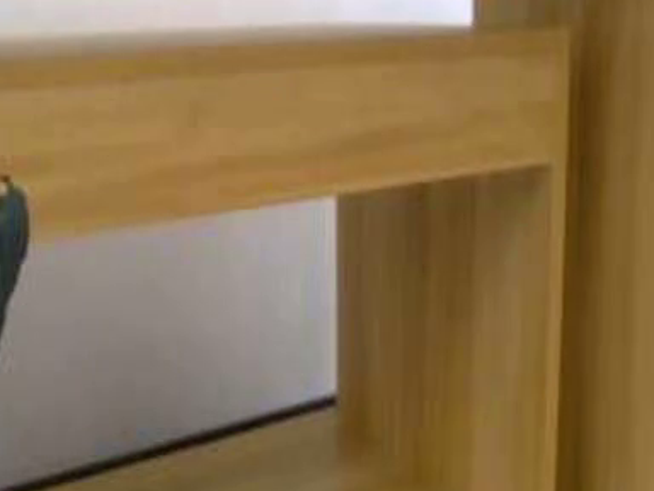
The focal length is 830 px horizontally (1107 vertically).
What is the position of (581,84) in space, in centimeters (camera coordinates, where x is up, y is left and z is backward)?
(11.0, -23.0, -75.1)

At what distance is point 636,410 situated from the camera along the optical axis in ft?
2.432

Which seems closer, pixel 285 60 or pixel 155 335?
pixel 285 60

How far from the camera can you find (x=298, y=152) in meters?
0.614

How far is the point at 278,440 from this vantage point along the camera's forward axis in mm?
1027

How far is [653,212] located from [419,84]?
0.218 m

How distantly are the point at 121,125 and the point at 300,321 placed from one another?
0.666 metres

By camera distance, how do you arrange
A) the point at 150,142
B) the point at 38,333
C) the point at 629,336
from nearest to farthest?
the point at 150,142 < the point at 629,336 < the point at 38,333

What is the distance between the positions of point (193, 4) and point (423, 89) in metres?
0.488

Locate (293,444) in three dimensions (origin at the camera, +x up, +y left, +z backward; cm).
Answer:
(-18.0, 4.0, -101.8)

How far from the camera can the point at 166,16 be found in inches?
40.85

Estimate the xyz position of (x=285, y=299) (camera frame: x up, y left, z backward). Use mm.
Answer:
(-55, 58, -1173)

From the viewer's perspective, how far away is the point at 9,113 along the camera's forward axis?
1.680 ft

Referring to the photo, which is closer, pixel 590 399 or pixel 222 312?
pixel 590 399

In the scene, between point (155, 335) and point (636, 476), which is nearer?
point (636, 476)

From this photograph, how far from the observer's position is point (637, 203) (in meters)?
0.713

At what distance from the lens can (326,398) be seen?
1.220m

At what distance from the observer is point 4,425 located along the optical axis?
1.005 m

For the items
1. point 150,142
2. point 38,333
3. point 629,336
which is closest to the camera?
point 150,142

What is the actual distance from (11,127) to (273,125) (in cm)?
18.2

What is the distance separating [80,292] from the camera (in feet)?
3.363

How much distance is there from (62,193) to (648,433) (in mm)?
516

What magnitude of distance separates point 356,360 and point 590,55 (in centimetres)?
41.1
